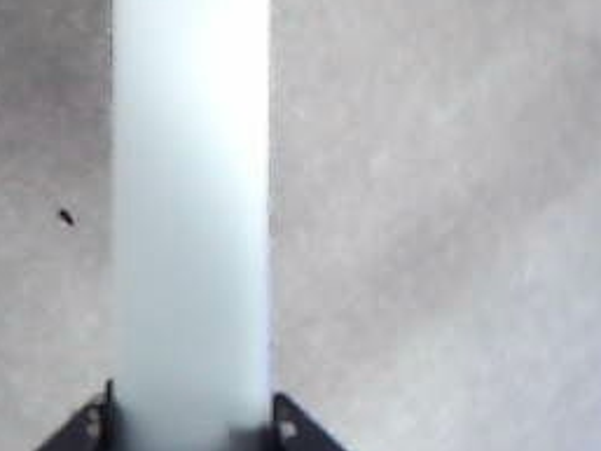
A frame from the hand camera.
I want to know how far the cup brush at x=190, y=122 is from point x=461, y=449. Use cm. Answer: 18.3 cm
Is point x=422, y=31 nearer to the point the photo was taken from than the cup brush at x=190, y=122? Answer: no
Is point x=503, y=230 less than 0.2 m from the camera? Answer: no
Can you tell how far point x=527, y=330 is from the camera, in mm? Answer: 281 mm
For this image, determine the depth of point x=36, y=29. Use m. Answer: 0.282 m
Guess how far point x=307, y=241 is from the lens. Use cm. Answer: 27.9 cm
